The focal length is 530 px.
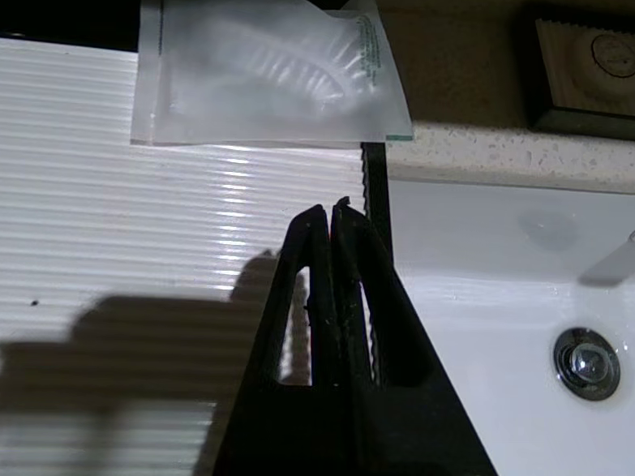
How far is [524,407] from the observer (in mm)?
400

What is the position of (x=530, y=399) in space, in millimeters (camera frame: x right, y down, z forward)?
(162, 124, 405)

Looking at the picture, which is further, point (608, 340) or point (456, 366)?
point (608, 340)

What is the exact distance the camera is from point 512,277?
398 mm

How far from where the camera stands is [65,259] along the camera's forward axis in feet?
0.534

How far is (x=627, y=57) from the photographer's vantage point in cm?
31.5

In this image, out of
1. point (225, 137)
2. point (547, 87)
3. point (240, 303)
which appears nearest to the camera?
point (240, 303)

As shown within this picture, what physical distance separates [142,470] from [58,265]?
69mm

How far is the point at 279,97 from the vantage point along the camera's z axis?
20.2cm

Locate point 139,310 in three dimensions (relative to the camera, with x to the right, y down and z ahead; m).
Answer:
(-0.056, 0.023, 0.160)

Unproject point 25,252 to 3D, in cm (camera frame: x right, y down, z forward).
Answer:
(-9.4, 0.5, 16.1)

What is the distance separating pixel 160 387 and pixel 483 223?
24.5 centimetres

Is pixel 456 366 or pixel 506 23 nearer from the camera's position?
pixel 506 23

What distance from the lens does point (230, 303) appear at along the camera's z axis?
16.8 centimetres

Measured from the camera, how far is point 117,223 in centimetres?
17.3

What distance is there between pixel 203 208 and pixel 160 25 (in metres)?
0.074

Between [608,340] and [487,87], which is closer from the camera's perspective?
[487,87]

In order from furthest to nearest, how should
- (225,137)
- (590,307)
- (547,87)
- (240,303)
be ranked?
(590,307), (547,87), (225,137), (240,303)

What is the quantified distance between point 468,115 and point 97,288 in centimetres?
23.0

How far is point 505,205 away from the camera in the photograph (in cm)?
32.3

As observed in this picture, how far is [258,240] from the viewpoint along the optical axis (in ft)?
0.596

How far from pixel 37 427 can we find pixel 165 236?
69 mm

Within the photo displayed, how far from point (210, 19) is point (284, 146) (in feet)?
0.180
